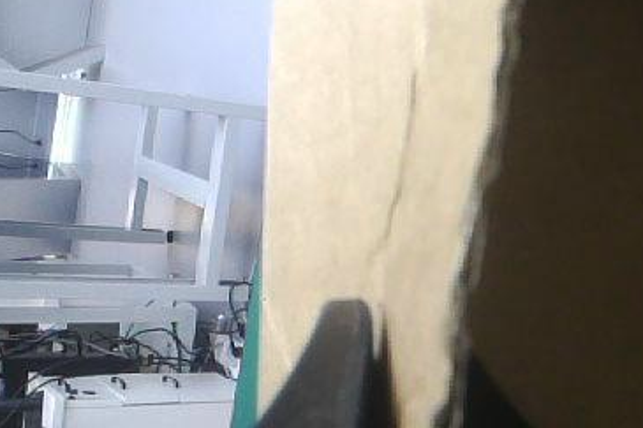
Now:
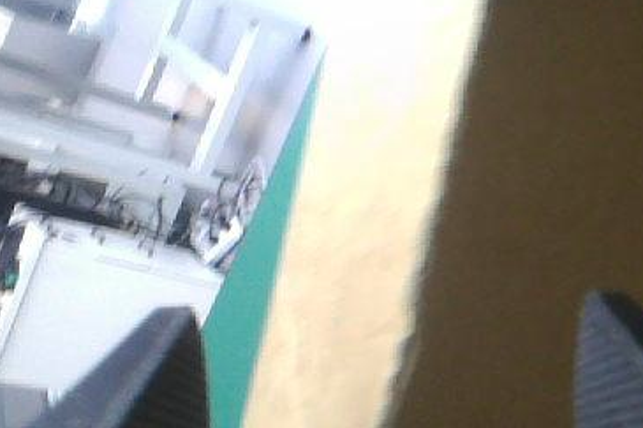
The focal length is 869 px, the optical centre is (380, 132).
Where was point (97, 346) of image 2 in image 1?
out of view
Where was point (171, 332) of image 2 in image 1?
on the gripper
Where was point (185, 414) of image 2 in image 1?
on the gripper
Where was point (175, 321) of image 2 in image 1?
on the gripper
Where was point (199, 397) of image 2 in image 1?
on the gripper
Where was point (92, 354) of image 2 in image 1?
out of view
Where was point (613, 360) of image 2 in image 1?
on the gripper
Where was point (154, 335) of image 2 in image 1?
on the gripper
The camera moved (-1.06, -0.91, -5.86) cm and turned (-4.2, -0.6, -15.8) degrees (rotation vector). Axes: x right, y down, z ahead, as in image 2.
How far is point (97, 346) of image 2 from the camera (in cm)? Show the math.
Same point in image 1: out of view, so can't triangulate
Depth ≈ 199.8 cm
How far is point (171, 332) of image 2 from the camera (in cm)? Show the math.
Same point in image 1: it moves with the camera, so can't triangulate
Depth ≈ 10.6 cm
